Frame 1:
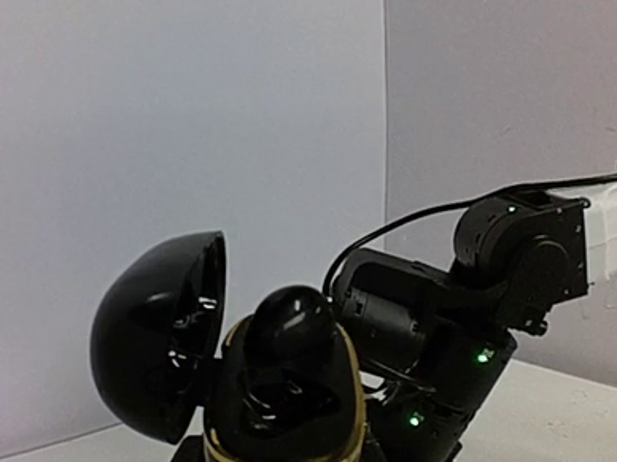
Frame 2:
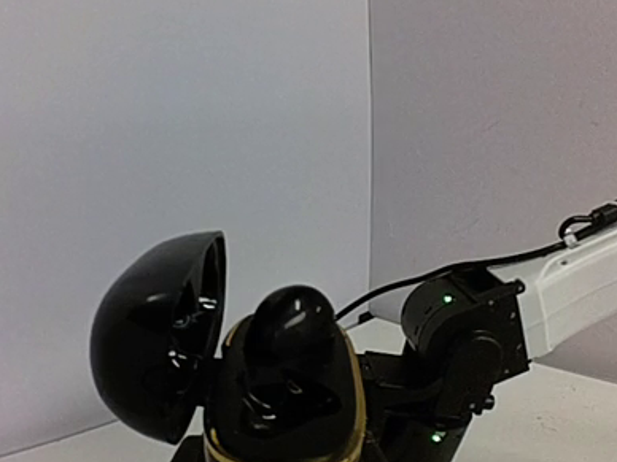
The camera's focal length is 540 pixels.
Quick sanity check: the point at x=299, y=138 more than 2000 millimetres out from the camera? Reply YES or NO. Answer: NO
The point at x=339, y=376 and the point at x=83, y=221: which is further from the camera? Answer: the point at x=83, y=221
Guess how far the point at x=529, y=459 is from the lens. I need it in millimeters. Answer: 572 millimetres
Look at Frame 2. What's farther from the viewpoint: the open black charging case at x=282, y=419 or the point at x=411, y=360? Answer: the point at x=411, y=360
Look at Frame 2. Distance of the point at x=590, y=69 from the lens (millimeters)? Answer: 712 millimetres
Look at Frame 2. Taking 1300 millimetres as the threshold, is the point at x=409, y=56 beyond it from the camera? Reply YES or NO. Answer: NO
